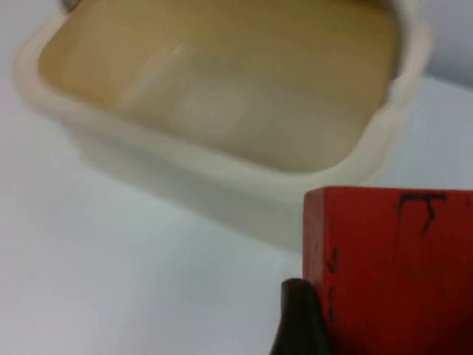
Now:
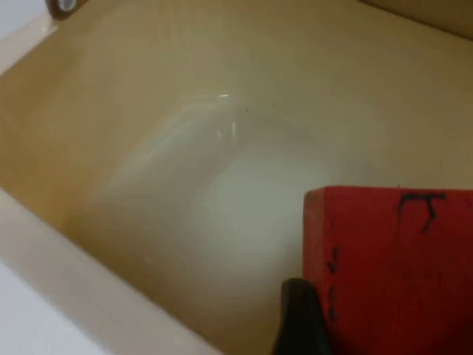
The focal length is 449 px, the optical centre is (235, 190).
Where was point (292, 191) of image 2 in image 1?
[236, 98]
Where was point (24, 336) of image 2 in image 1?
[84, 196]
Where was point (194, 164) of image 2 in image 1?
[171, 90]
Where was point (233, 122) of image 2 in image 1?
[194, 60]
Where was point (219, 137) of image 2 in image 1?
[185, 71]
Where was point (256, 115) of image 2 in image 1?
[208, 54]
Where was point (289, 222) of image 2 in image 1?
[235, 116]
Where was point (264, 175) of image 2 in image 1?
[217, 91]
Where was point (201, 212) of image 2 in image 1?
[179, 118]
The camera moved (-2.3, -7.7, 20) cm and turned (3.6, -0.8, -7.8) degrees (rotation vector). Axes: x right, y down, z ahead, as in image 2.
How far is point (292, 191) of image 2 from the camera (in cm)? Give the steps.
Same point in image 1: (236, 98)
Lens distortion: small
Without the rotation = (236, 98) rotated by (-3.6, 0.8, 7.8) degrees = (253, 128)
Disparity in y = 128 − 191 = -63 px
Pixels from centre = 128 − 190 = -62 px
Depth = (focal length × move down − pixels from centre × move ahead) ÷ disparity = (449 × (-7.7) − (-62) × 20) ÷ (-63) = (-3457.3 − (-1240)) ÷ (-63) = -2217.3 ÷ (-63) = 35.2 cm
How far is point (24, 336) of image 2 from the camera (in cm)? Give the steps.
Same point in image 1: (84, 196)
Lens distortion: small
Without the rotation = (84, 196) rotated by (-3.6, 0.8, 7.8) degrees = (89, 204)
Disparity in y = 204 − 336 = -132 px
Pixels from centre = 204 − 190 = 14 px
Depth = (focal length × move down − pixels from centre × move ahead) ÷ disparity = (449 × (-7.7) − 14 × 20) ÷ (-132) = (-3457.3 − 280) ÷ (-132) = -3737.3 ÷ (-132) = 28.3 cm
